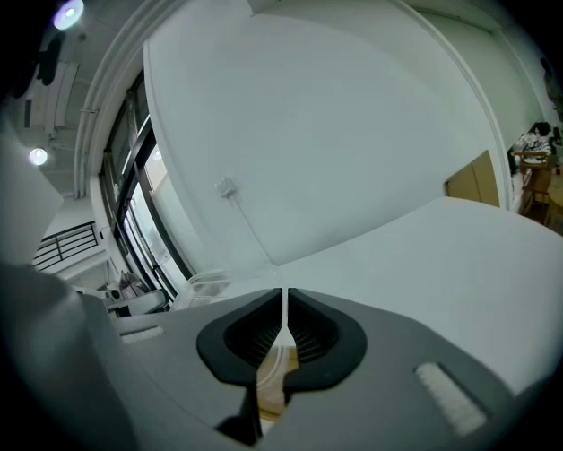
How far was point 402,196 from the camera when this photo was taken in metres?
0.51

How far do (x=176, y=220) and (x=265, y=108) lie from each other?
4.998 feet

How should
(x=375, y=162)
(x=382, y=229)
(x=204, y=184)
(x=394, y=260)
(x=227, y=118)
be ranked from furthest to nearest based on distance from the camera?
(x=204, y=184), (x=227, y=118), (x=375, y=162), (x=382, y=229), (x=394, y=260)

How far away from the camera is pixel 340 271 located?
0.39 meters

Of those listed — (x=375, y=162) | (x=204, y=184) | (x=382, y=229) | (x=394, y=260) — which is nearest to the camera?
(x=394, y=260)

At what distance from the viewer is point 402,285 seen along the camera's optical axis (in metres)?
0.21

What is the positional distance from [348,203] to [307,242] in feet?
0.89

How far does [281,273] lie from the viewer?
0.60m

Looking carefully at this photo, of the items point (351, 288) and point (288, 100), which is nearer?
point (351, 288)

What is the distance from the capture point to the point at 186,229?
4.418ft

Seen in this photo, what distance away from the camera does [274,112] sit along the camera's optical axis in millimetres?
536

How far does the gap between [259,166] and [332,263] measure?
0.55 metres

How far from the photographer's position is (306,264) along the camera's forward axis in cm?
55.6

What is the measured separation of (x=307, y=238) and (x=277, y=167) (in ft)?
1.24

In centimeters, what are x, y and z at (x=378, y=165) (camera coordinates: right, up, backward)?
(44.3, 27.2, -49.9)

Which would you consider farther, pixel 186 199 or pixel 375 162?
pixel 186 199

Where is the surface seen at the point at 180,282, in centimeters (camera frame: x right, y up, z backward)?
(-147.3, -84.5, -162.9)

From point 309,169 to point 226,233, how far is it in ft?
1.94

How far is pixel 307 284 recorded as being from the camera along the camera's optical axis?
42.2 centimetres

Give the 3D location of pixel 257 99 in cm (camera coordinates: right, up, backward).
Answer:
(-12.6, 64.8, -52.9)

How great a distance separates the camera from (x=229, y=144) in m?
0.63

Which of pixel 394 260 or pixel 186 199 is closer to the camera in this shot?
pixel 394 260

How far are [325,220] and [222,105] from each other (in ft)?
2.81
